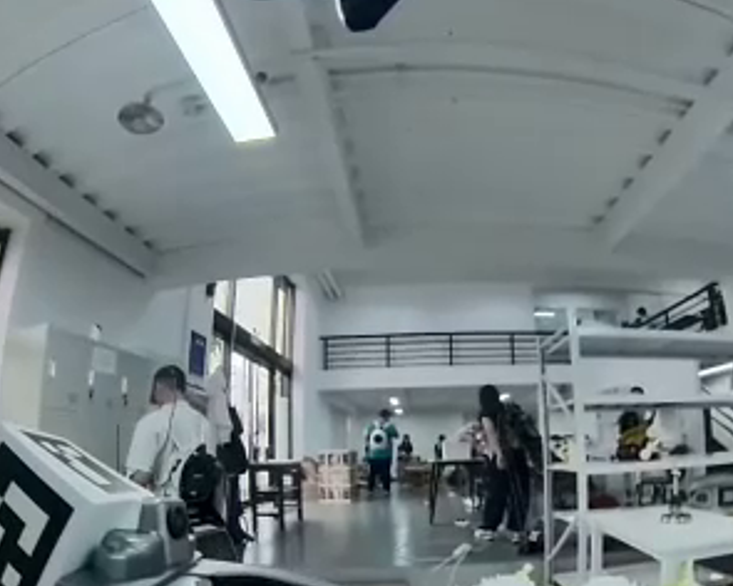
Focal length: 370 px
Q1. Q: distance between the point at <187, 98> and the point at <540, 192>, in cm? No need to be exact. Just the number.
A1. 226

Q2. Q: distance between the point at <657, 490> and the point at <458, 212>, in cm? No need to be exact. Just the number.
A2. 386

Q3. Q: distance between the point at <115, 286> and the point at <726, 145>, in cm? No need to be exact. Just the number.
A3. 450

Q4. In terms of depth, which comes first from the camera: the point at <187, 98> or the point at <458, 212>?
A4. point at <187, 98>

